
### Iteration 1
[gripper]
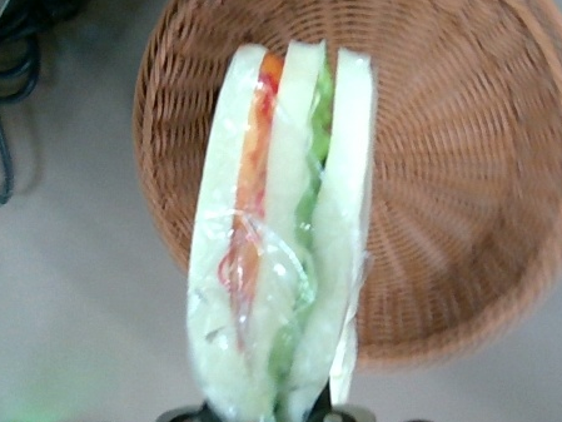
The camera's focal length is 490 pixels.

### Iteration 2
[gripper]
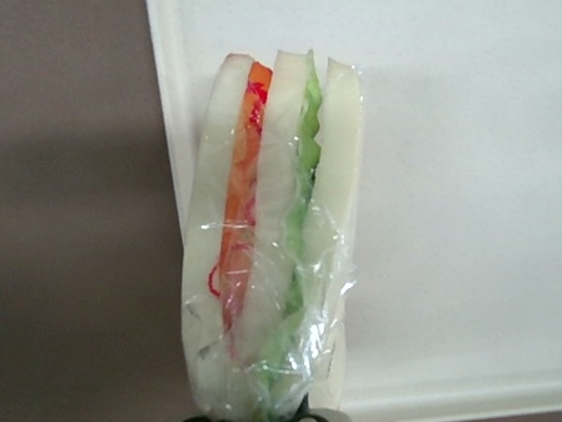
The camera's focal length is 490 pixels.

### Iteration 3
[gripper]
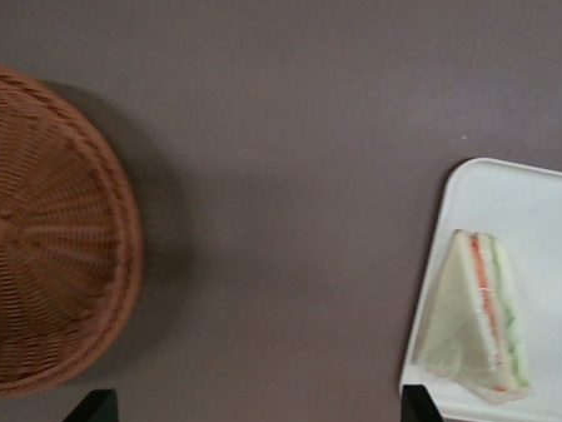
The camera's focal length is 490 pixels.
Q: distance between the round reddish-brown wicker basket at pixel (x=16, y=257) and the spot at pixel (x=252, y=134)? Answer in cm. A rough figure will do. About 25 cm.
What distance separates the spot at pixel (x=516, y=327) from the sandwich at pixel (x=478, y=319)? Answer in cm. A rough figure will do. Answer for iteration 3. About 4 cm.
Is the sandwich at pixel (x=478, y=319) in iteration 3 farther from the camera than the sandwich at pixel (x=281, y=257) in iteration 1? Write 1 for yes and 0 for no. 1
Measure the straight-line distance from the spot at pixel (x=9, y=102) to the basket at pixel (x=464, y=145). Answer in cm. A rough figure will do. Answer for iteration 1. About 36 cm.
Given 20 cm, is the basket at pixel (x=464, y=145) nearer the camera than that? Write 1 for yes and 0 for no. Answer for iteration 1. 0
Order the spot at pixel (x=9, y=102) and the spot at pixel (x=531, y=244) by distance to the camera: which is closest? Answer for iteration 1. The spot at pixel (x=531, y=244).
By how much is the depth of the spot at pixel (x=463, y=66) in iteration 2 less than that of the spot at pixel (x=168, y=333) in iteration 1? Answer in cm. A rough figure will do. 26 cm.
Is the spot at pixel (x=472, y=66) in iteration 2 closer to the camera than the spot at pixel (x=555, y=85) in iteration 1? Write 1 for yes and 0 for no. 1
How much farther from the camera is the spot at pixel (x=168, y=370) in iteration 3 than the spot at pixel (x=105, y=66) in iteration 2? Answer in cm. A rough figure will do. 28 cm.
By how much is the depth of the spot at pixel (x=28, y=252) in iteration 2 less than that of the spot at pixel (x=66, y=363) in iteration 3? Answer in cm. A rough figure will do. 20 cm.
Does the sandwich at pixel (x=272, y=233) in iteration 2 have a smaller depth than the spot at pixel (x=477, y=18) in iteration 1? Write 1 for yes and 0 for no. 1
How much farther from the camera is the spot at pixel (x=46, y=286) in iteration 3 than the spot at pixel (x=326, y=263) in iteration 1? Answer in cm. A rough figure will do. 35 cm.
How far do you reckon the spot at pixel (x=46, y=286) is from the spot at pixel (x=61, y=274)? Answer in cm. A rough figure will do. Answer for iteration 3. About 2 cm.
